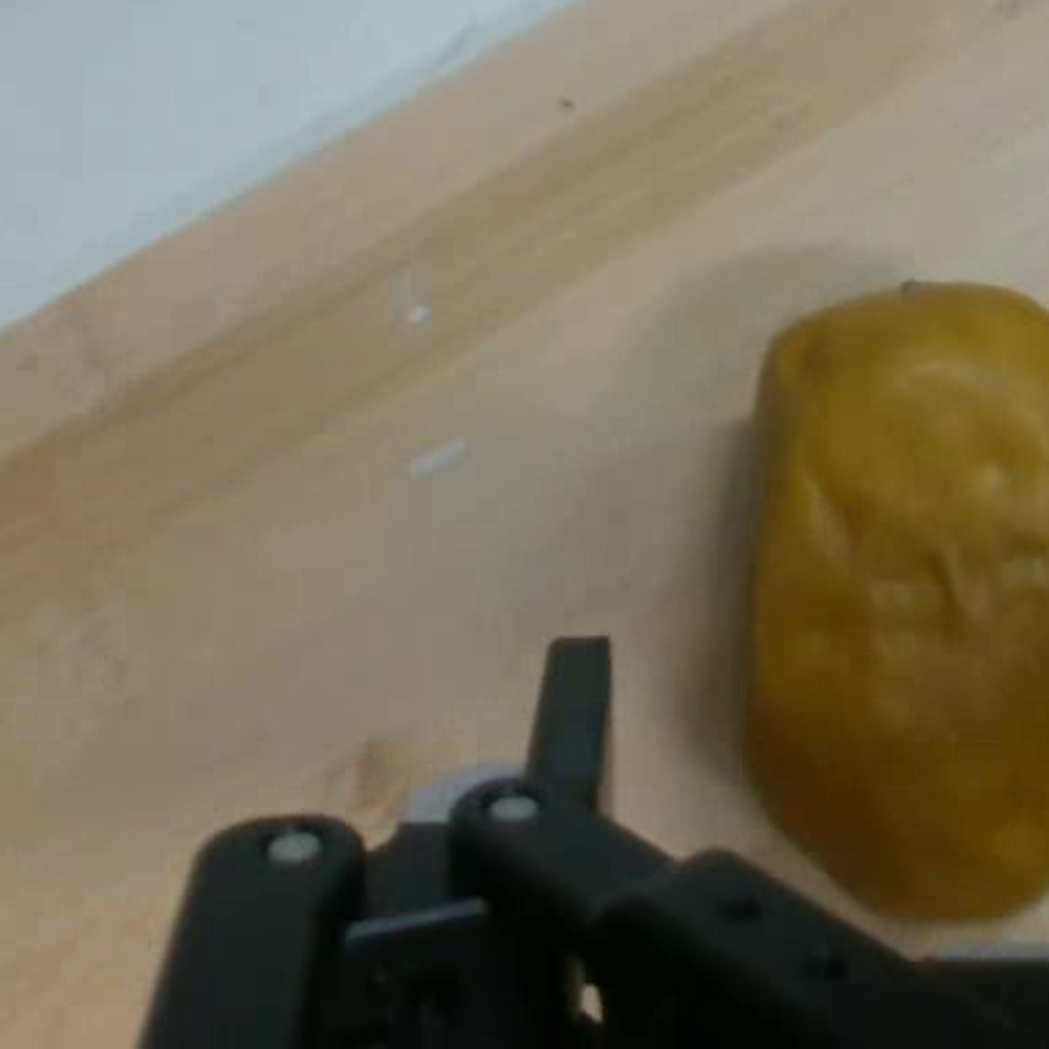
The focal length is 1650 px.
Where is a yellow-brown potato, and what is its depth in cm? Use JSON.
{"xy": [929, 592], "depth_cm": 23.1}
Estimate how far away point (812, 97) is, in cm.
30.1
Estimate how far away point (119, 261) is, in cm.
29.7
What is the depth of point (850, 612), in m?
0.232
